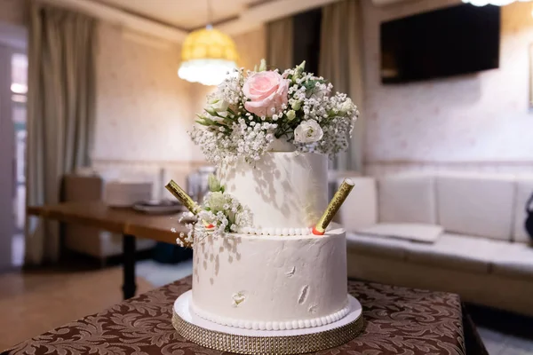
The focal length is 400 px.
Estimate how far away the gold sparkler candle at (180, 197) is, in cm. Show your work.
Edges: (168, 182), (198, 212)
Actual span ≈ 11.2 cm
Apparent span = √((198 − 168)² + (212 − 182)²) = 42 px
Depth = focal length × actual span / apparent span = 400 × 11.2 / 42 = 106.7 cm
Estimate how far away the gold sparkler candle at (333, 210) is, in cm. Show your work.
Edges: (350, 179), (315, 235)
Actual span ≈ 16.0 cm
Apparent span = √((350 − 315)² + (235 − 179)²) = 66 px
Depth = focal length × actual span / apparent span = 400 × 16.0 / 66 = 97.0 cm
